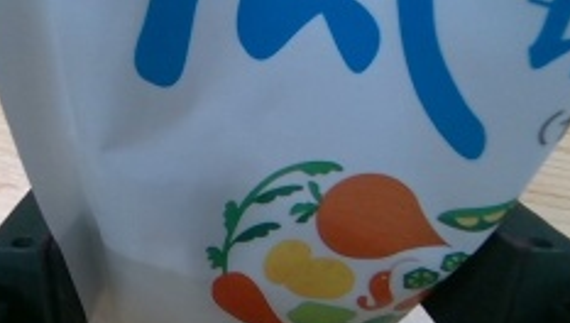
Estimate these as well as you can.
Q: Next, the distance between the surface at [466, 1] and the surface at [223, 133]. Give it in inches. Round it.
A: 1 in
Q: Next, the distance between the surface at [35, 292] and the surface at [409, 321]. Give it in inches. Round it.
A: 4 in
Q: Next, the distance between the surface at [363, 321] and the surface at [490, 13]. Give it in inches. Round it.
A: 2 in
